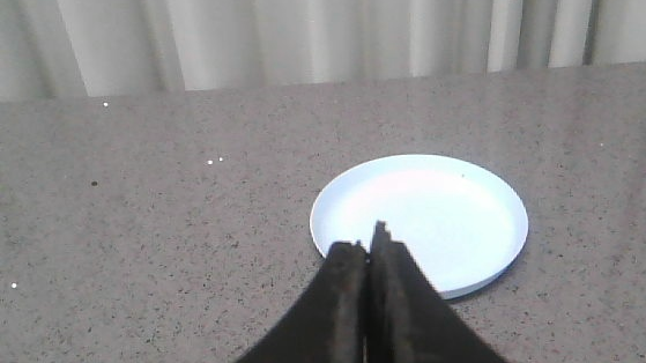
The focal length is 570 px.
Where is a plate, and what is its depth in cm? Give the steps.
Location: (458, 216)
Edges: (328, 185), (518, 252)
Size in the image = √((518 - 328)² + (252 - 185)²) = 201 px
Actual size ≈ 18.3 cm
Depth = focal length · actual size / size in the image = 570 · 18.3 / 201 = 51.9 cm
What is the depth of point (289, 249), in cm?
48.6
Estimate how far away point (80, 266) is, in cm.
48.0
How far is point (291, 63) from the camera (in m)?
0.76
